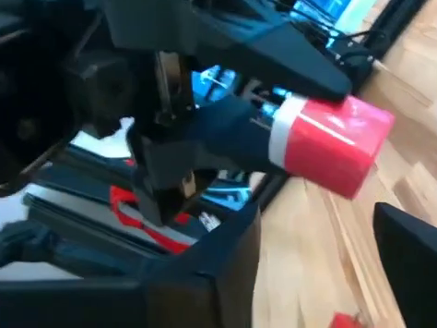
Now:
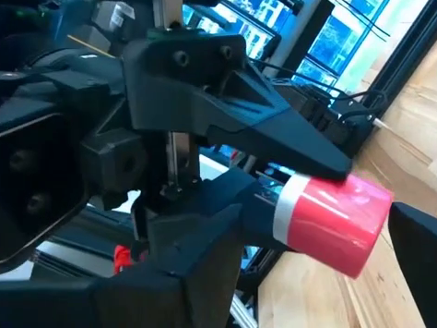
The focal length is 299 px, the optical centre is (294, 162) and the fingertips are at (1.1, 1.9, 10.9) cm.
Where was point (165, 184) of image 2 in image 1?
[158, 111]
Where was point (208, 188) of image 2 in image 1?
[203, 114]
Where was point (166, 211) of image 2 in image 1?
[162, 138]
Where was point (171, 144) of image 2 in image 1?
[160, 68]
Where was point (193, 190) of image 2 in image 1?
[188, 118]
